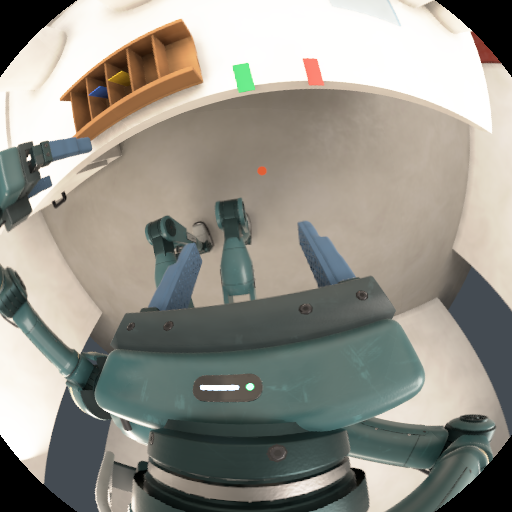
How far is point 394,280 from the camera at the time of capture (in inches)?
56.63

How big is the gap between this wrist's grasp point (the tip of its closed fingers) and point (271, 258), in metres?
1.102

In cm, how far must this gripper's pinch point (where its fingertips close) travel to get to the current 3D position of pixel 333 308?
10.5

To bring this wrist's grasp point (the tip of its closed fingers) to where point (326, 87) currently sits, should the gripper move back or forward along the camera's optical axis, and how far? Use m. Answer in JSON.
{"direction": "forward", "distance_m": 0.093}

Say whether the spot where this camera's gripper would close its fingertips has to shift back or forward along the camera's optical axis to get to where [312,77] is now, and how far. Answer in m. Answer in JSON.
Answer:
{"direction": "forward", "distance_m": 0.053}

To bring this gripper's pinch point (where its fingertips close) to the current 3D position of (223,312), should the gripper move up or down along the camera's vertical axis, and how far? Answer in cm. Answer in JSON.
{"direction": "down", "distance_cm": 3.1}

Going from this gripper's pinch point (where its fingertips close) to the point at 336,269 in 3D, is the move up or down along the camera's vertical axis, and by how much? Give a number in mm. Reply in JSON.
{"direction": "down", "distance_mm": 18}

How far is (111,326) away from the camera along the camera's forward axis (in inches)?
67.81

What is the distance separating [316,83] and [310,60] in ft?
0.161

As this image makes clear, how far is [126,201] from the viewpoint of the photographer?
97.3 cm

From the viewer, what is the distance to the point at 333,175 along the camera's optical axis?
95.2 centimetres

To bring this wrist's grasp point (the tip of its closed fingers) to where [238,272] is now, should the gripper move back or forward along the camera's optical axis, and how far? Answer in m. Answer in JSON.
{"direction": "forward", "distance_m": 0.436}

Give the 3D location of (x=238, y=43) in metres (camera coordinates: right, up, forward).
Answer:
(-0.029, 0.356, 0.167)

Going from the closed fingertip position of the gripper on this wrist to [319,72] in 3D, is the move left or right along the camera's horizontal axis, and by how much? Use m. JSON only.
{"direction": "right", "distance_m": 0.115}

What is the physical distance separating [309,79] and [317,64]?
0.129 feet

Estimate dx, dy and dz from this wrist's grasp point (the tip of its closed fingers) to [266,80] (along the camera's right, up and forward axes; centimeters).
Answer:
(2.4, 27.7, 6.1)

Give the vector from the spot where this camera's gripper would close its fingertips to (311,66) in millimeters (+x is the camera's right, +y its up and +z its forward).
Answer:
(101, 310, 40)

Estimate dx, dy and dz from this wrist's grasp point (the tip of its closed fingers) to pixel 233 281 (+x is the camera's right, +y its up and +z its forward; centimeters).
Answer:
(-6.4, -9.1, 43.5)

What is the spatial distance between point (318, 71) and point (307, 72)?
2.1 cm

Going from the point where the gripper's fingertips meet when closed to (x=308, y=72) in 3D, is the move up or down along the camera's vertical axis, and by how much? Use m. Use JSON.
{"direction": "up", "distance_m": 0.298}
